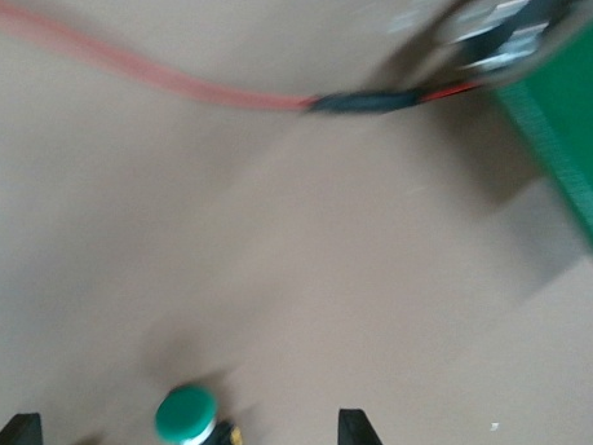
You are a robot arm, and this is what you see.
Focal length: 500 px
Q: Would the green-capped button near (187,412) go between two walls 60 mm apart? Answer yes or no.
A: Yes
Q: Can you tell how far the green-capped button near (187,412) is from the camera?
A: 299 mm
